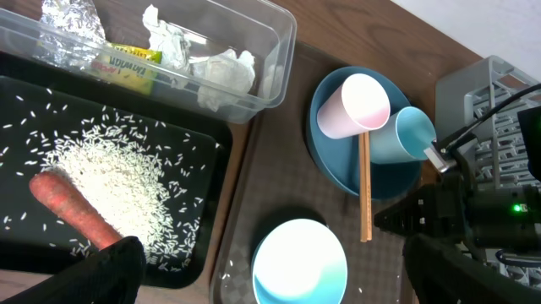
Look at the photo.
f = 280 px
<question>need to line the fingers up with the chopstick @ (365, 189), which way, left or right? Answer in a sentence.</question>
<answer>The side of the gripper that the chopstick @ (365, 189) is on is the right.</answer>
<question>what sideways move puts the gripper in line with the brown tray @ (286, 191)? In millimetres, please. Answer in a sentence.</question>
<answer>To line the gripper up with the brown tray @ (286, 191), it needs to move 19mm to the right.</answer>
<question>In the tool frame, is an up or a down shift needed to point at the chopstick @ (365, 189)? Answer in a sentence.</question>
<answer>In the tool frame, the vertical direction toward the chopstick @ (365, 189) is down.</answer>
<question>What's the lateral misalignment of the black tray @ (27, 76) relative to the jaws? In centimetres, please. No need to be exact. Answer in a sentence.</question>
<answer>Lining my fingers up with the black tray @ (27, 76) takes a sideways move of 26cm to the left.</answer>
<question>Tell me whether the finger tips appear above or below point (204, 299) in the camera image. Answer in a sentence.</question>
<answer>In the camera image, the finger tips are above point (204, 299).</answer>
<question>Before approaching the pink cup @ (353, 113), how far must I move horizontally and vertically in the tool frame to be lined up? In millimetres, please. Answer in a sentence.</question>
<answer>The sideways and vertical offset from the gripper's axis to the pink cup @ (353, 113) is 105mm to the right and 38mm down.</answer>
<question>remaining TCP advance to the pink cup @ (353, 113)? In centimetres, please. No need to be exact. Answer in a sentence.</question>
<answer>Ignoring sideways offset, the pink cup @ (353, 113) is ahead of the fingertips along the tool axis by 27cm.</answer>
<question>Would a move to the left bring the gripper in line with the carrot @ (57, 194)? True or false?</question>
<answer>true</answer>
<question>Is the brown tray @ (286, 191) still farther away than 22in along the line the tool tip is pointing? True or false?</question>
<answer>false</answer>
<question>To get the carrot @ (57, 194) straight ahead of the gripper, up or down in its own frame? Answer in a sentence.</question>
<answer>In the tool frame, the vertical direction toward the carrot @ (57, 194) is down.</answer>
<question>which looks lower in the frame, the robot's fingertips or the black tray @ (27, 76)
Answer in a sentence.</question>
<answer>In the frame, the robot's fingertips appear lower than the black tray @ (27, 76).</answer>
